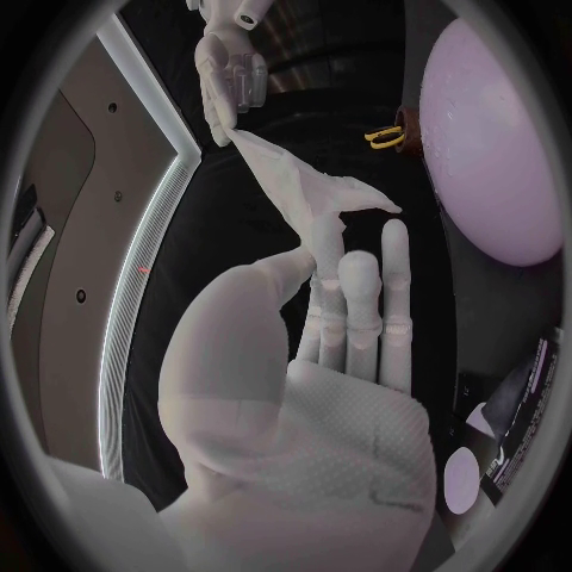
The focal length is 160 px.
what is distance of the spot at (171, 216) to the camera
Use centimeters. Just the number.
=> 115.8
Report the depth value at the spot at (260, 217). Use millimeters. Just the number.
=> 791
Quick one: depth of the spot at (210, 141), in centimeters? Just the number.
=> 115.2
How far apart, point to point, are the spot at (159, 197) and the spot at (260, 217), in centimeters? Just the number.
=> 102.3
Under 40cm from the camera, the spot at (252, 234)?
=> No
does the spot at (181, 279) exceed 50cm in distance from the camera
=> Yes
